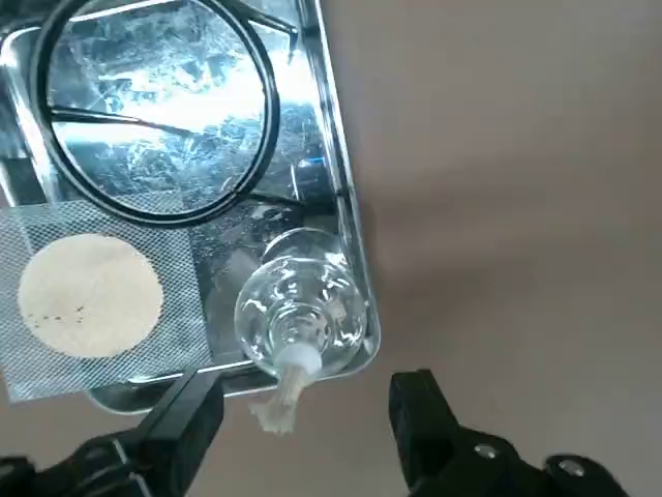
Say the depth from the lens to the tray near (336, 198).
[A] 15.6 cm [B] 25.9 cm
B
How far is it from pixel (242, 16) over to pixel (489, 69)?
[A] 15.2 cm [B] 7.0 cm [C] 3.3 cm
A
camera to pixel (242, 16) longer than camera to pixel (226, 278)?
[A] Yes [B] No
B
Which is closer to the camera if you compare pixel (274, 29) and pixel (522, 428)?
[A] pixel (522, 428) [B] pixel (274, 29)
B
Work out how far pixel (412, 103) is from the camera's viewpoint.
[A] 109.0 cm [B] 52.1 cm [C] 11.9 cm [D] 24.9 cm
D
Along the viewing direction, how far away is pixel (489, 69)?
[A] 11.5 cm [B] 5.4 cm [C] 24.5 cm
C
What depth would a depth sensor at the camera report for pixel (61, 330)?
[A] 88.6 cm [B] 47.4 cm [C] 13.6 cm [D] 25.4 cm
D
